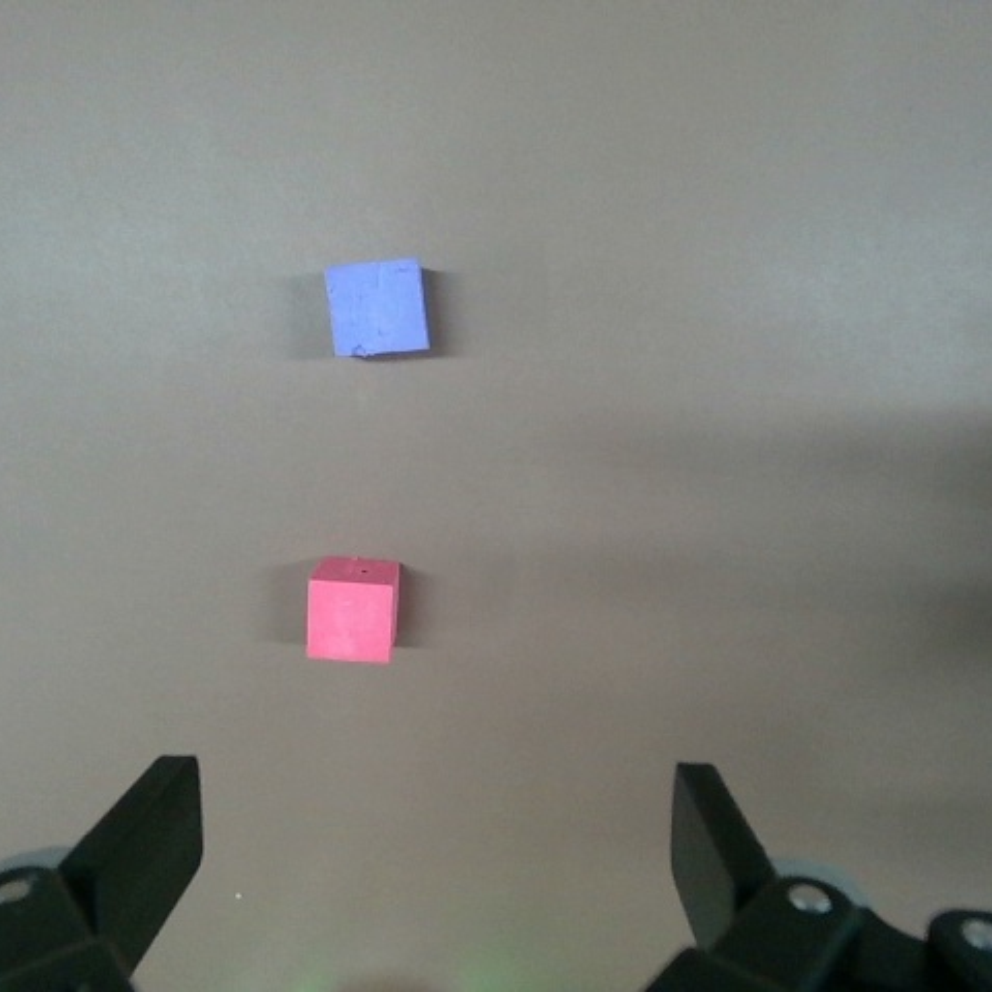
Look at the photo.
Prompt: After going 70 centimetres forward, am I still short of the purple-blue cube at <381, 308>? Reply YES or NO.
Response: NO.

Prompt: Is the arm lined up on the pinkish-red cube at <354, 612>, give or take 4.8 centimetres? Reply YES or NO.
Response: NO.

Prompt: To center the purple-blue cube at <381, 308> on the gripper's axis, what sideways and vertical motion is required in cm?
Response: Adjust 6.1 centimetres to the left and 15.9 centimetres up.

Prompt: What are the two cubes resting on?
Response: They are resting on a plain grey surface.

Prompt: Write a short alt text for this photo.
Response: Two small coloured cubes lie on a plain surface in front of a black robot gripper.

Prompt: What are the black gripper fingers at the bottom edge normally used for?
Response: Grasping and holding objects

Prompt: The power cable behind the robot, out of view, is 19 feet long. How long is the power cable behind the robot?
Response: 19 feet

